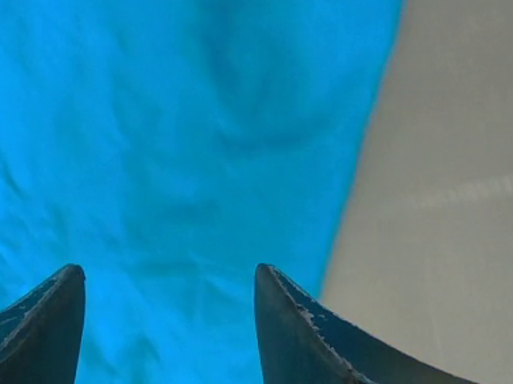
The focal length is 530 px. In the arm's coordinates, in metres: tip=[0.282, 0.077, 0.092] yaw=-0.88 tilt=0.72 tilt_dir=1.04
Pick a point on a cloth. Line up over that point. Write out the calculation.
Cloth: at (16, 75)
Going straight down, the gripper lands at: (224, 215)
Offset right in the picture ≈ -0.092 m
Offset up in the picture ≈ 0.057 m
Picture right, in the arm's axes = (cos(yaw), sin(yaw)) = (cos(-0.88), sin(-0.88)) = (0.637, -0.771)
Picture up, in the arm's axes = (-sin(yaw), cos(yaw)) = (0.771, 0.637)
Move = offset right × picture right + offset up × picture up = -0.092 × (0.637, -0.771) + 0.057 × (0.771, 0.637) = (-0.015, 0.107) m
Goal = tip + move = (0.282, 0.077) + (-0.015, 0.107) = (0.267, 0.184) m
Length of the move = √((-0.015)² + 0.107²) = 0.108 m
Lined up to begin with (within 0.02 m)? 0.108 ≥ 0.02, so no
